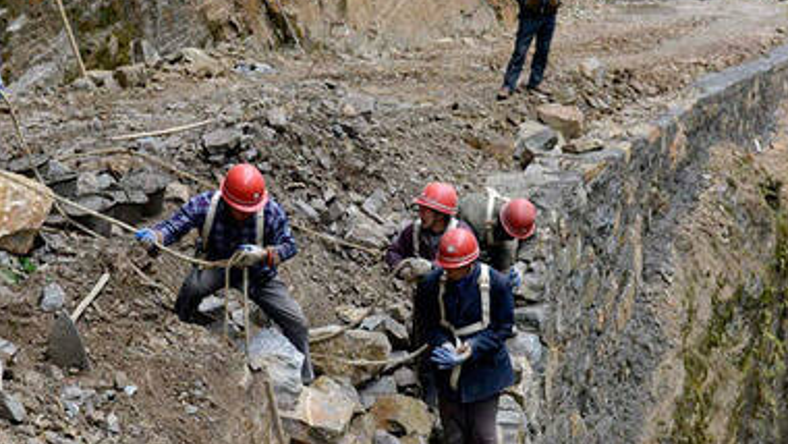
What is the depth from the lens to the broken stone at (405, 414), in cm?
512.9
